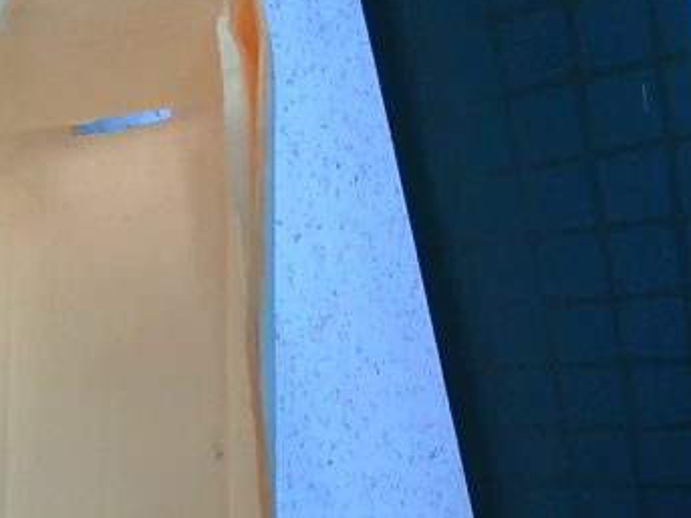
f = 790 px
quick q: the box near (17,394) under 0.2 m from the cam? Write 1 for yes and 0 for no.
1
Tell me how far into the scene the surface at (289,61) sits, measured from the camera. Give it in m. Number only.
0.336
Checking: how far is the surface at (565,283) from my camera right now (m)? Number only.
0.431
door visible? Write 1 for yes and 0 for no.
0
